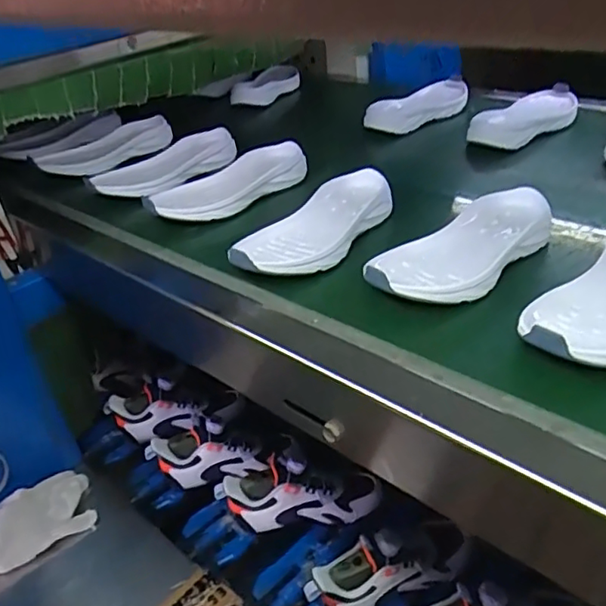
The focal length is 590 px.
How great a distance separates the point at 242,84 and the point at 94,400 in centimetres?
61.1

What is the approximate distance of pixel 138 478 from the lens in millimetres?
880

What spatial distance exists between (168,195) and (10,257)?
9.05 inches

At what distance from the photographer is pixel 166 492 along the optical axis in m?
0.853

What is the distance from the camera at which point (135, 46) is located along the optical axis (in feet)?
2.540

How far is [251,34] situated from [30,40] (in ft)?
1.145

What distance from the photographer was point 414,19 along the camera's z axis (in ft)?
3.613

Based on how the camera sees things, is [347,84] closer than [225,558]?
No

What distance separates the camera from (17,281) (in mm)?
757

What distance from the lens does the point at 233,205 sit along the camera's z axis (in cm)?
66.0

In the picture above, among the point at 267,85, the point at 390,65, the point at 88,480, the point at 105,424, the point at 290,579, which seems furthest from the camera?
the point at 390,65

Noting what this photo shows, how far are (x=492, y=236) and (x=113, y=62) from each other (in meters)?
0.528

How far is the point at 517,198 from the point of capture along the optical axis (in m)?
0.555

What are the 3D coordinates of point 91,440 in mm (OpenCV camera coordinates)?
(-335, 219, 936)

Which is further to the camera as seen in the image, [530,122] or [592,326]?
[530,122]

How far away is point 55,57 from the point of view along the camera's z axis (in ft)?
2.312

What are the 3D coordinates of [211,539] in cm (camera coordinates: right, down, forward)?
(-12.2, 31.5, 78.8)

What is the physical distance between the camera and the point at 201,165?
0.766 metres

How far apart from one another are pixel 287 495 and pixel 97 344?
14.78 inches

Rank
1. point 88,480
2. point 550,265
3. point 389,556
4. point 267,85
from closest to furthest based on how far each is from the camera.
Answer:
1. point 550,265
2. point 389,556
3. point 88,480
4. point 267,85

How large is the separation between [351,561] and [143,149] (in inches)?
24.38

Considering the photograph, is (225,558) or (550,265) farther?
(225,558)

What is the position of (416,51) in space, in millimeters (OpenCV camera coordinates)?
(223, -494, 1157)
